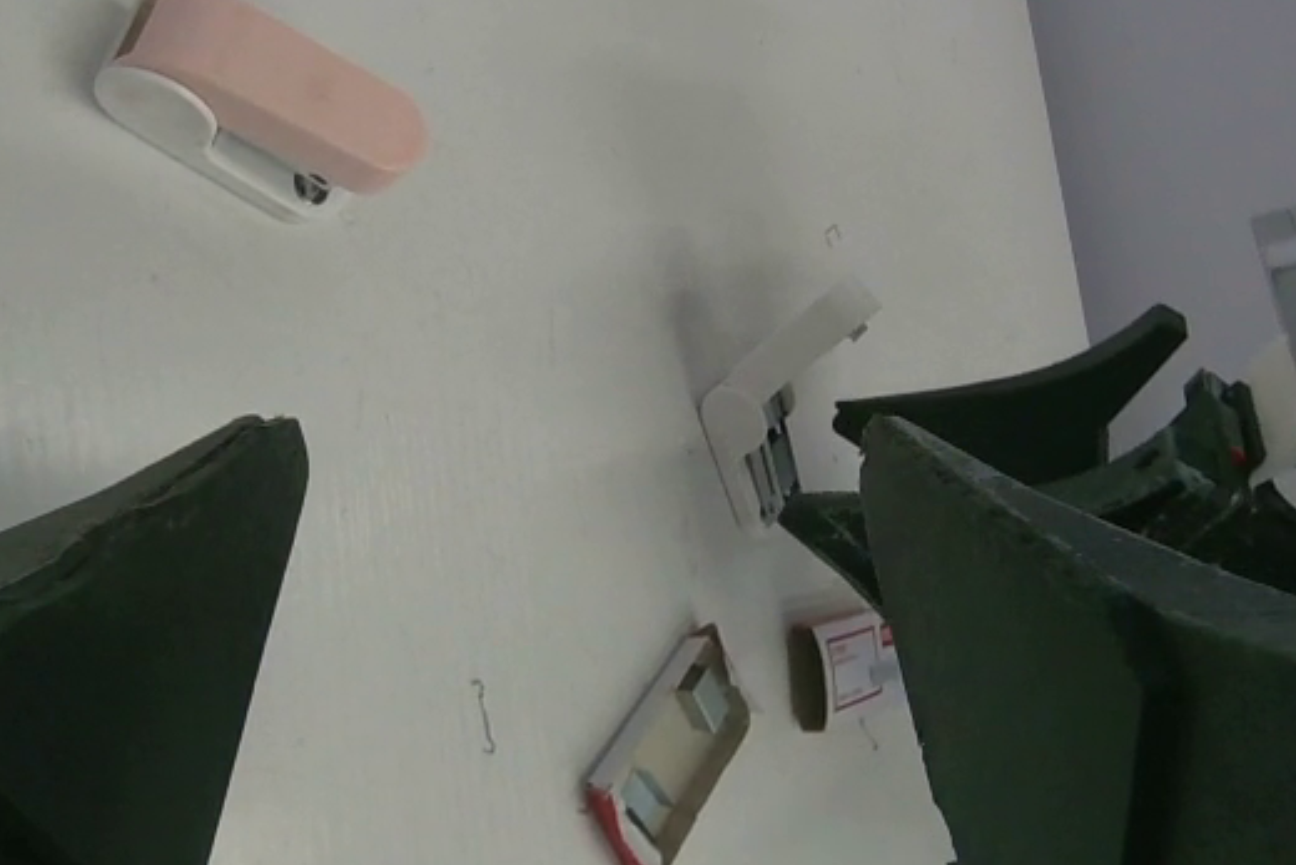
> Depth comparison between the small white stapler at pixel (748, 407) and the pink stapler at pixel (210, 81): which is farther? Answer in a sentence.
Between the pink stapler at pixel (210, 81) and the small white stapler at pixel (748, 407), the one that lies farther from the camera is the small white stapler.
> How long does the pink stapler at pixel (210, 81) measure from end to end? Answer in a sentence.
Along its longest axis, the pink stapler at pixel (210, 81) measures 0.061 m.
